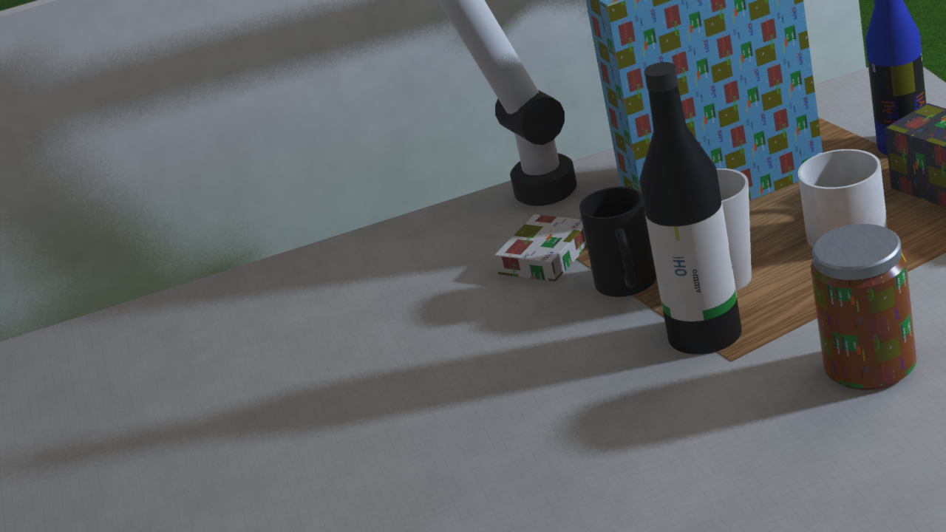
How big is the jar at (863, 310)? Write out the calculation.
Actual size ≈ 15.6 cm
Endpoints: (854, 225), (872, 388)
Apparent size = √((872 - 854)² + (388 - 225)²) = 164 px
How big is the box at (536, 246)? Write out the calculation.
Actual size ≈ 8.6 cm
Endpoints: (505, 243), (582, 252)
Apparent size = √((582 - 505)² + (252 - 243)²) = 78 px
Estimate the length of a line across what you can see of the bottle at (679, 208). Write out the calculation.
Actual size ≈ 7.4 cm
Endpoints: (645, 214), (721, 201)
Apparent size = √((721 - 645)² + (214 - 201)²) = 77 px
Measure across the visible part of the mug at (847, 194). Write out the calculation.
Actual size ≈ 8.4 cm
Endpoints: (802, 201), (883, 190)
Apparent size = √((883 - 802)² + (201 - 190)²) = 82 px
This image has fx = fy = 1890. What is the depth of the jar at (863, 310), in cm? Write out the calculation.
Depth = focal length × actual size / apparent size = 1890 × 15.6 / 164 = 179.8 cm
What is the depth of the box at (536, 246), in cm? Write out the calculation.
Depth = focal length × actual size / apparent size = 1890 × 8.6 / 78 = 208.4 cm
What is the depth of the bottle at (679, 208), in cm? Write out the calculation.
Depth = focal length × actual size / apparent size = 1890 × 7.4 / 77 = 181.6 cm
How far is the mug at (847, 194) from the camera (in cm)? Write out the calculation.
Depth = focal length × actual size / apparent size = 1890 × 8.4 / 82 = 193.6 cm
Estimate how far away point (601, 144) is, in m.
2.515
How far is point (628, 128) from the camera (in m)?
2.054
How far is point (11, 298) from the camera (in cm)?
238.3
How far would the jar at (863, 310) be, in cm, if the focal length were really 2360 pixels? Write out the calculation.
Depth = focal length × actual size / apparent size = 2360 × 15.6 / 164 = 224.5 cm
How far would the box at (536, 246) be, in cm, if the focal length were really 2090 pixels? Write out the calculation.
Depth = focal length × actual size / apparent size = 2090 × 8.6 / 78 = 230.4 cm
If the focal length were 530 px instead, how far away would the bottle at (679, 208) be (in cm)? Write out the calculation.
Depth = focal length × actual size / apparent size = 530 × 7.4 / 77 = 50.9 cm
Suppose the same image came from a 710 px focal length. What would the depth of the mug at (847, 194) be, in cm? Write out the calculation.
Depth = focal length × actual size / apparent size = 710 × 8.4 / 82 = 72.7 cm
